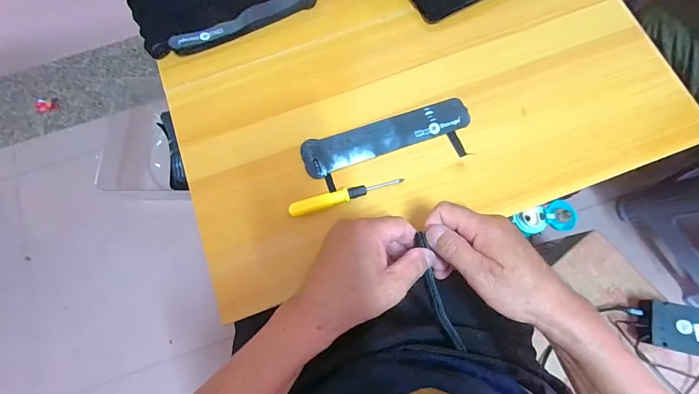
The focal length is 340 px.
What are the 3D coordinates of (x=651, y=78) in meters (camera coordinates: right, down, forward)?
(0.364, -0.142, 0.416)

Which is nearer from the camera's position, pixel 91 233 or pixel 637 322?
pixel 637 322

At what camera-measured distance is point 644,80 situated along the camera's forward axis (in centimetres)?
41.6

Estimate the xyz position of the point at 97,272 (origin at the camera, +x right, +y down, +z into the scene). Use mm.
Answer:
(-637, 191, 862)

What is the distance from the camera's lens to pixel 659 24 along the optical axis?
0.56 meters

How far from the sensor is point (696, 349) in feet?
1.75

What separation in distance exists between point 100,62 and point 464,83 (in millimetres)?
1123

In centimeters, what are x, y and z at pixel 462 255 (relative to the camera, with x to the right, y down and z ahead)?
(9.4, 4.9, 28.6)

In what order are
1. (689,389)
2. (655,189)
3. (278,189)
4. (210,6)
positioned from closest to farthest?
(278,189) → (210,6) → (689,389) → (655,189)

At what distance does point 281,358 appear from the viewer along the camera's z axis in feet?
0.86

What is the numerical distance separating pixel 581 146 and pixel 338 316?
1.142ft

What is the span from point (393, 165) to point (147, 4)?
0.39m

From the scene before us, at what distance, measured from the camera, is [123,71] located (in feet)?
3.36

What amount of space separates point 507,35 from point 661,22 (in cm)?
32.7

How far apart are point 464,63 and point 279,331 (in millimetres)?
371

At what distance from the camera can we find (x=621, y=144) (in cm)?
40.5

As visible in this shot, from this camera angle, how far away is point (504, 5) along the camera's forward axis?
1.498 feet

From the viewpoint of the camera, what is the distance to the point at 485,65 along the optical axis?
425 mm

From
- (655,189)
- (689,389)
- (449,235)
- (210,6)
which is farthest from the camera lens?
(655,189)

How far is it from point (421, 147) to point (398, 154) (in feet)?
0.10

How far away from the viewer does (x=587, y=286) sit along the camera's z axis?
2.005 ft

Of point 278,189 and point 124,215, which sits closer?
point 278,189

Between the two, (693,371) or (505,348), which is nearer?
(505,348)
